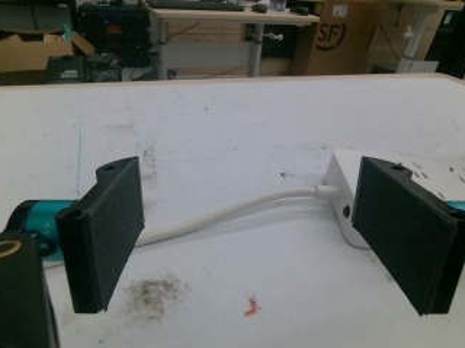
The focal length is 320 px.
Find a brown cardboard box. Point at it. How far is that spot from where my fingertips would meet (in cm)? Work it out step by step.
Where the fingertips would meet: pixel (249, 179), depth ≈ 11.2 cm
Brown cardboard box: pixel (333, 47), depth ≈ 257.2 cm
Forward = object depth − fingertip depth = 257.2 − 11.2 = 246.0 cm
Right of the fingertips ≈ 90.8 cm
Down from the fingertips ≈ -104.4 cm
Total distance = √(forward² + right² + down²) = √(246.0² + 90.8² + (-104.4)²) = 282.2 cm
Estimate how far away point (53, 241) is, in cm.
7.4
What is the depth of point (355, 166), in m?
0.247
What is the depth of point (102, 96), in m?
0.402
